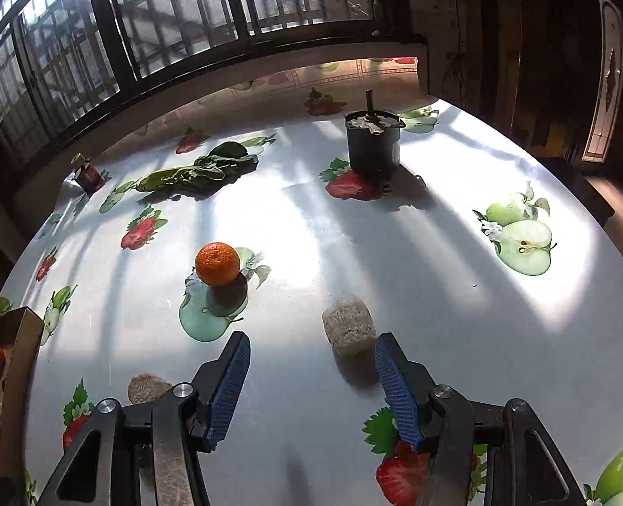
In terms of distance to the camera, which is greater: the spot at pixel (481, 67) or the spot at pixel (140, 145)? spot at pixel (481, 67)
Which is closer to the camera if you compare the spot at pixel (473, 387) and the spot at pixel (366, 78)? spot at pixel (473, 387)
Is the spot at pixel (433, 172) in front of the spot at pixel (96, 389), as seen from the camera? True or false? false
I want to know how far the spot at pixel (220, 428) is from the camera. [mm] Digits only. 66
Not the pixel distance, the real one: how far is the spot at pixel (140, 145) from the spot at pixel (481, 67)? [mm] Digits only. 1322
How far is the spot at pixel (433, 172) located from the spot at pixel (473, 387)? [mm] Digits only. 227
